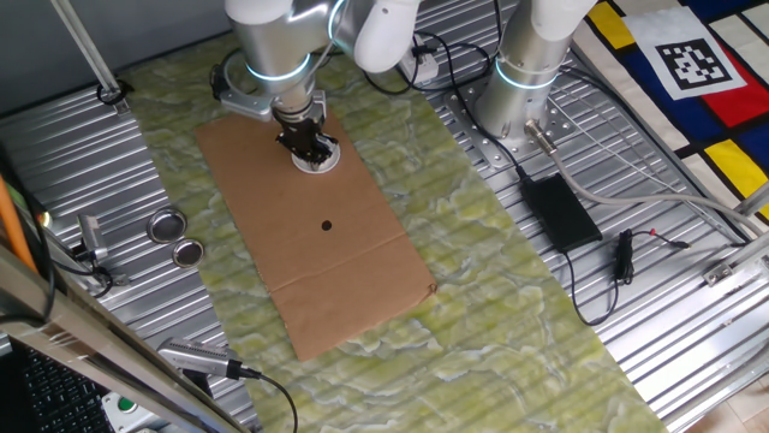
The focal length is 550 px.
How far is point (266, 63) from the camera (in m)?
0.828
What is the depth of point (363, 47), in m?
0.770
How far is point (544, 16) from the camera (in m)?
0.923
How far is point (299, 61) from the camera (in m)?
0.848
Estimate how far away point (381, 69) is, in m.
0.812
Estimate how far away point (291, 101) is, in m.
0.911
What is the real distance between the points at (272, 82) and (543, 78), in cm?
52.7
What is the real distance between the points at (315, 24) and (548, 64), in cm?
47.2
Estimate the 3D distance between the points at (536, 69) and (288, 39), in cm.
49.1
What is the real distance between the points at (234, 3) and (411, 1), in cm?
23.6
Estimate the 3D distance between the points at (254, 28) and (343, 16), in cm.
12.5
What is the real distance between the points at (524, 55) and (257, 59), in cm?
49.5
